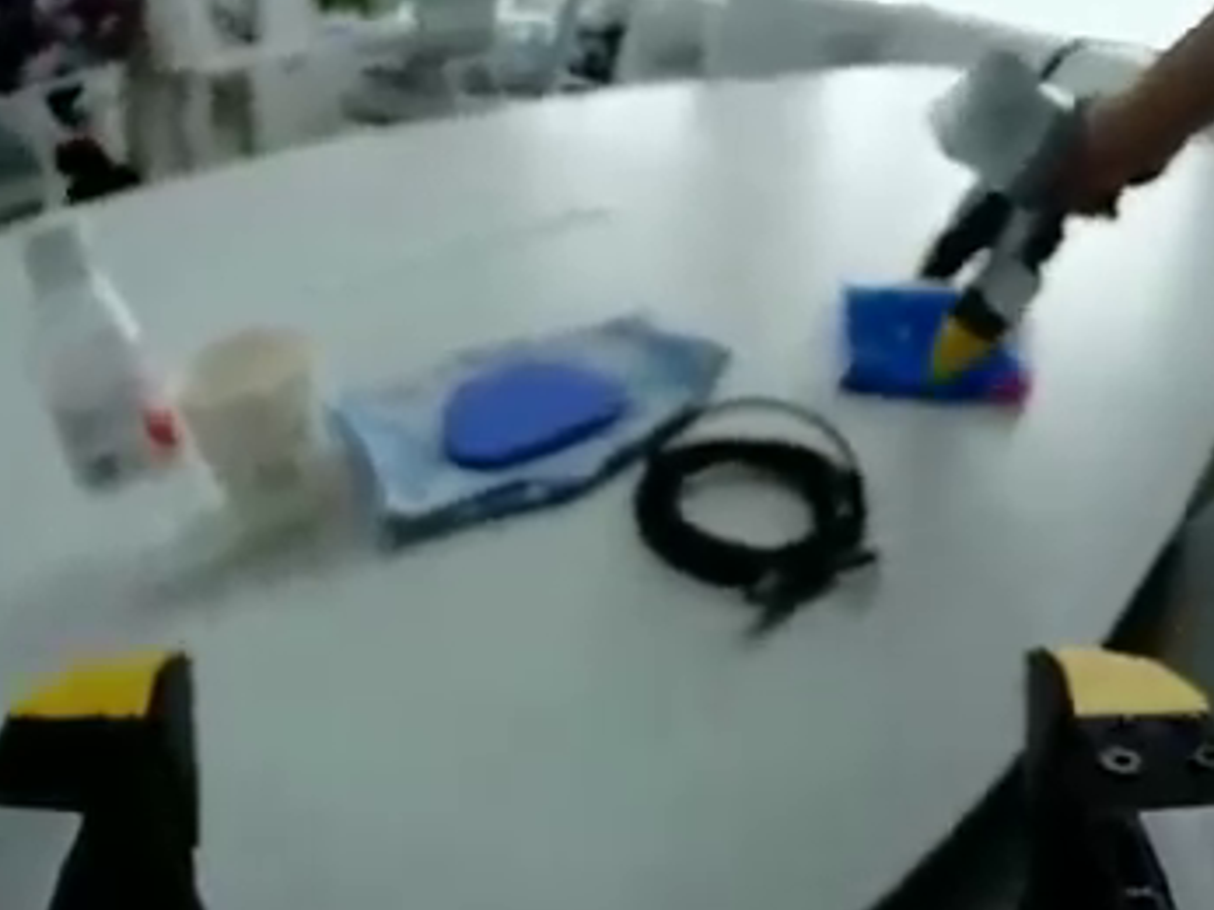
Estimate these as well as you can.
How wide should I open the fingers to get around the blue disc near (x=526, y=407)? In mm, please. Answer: 104 mm
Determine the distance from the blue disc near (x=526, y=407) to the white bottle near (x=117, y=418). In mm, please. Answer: 219 mm
